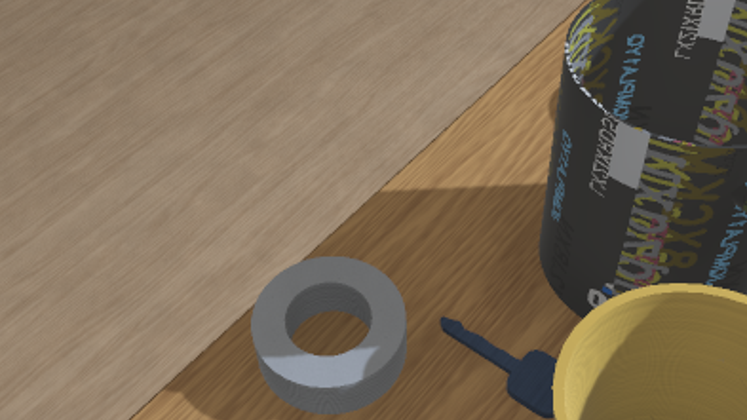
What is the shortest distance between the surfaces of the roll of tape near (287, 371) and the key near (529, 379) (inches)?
0.5 in

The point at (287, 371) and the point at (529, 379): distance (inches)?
3.4 in

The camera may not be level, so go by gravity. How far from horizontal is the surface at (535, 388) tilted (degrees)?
0°

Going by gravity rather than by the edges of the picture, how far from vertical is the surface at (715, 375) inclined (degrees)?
9°

